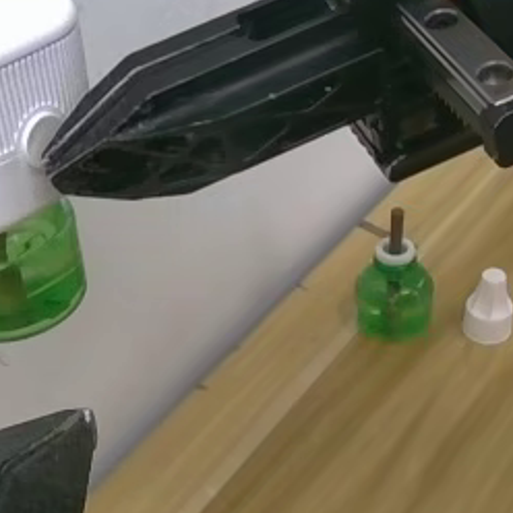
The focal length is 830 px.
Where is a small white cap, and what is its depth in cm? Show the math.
Pixel: (487, 323)
Edge pixels: (489, 269), (489, 344)
Size in the image = 344 − 269 = 75 px
True size ≈ 4.1 cm
Distance from the camera = focal length × true size / size in the image = 830 × 4.1 / 75 = 45.4 cm
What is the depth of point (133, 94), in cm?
16.7
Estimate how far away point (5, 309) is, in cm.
20.5
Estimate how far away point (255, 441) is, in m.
0.427
